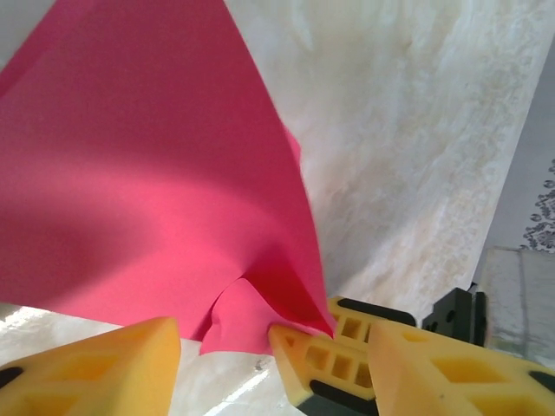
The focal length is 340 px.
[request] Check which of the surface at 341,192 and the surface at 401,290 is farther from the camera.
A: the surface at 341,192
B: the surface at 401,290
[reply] B
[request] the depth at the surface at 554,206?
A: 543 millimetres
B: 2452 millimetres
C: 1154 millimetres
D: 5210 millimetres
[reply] A
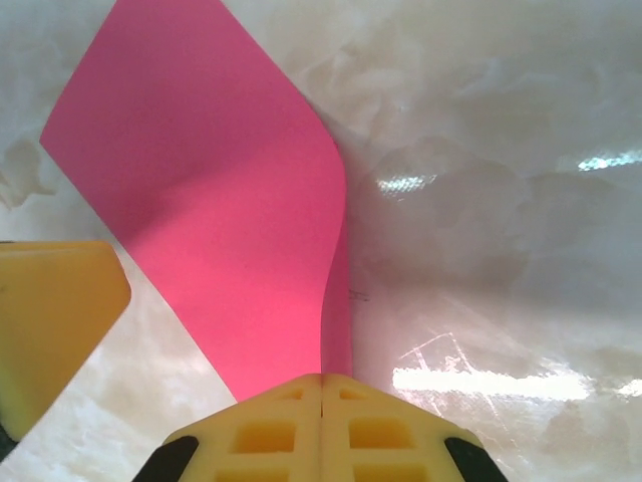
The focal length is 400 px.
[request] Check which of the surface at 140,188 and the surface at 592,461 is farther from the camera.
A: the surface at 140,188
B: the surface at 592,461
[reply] A
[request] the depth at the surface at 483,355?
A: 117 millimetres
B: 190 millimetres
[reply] A
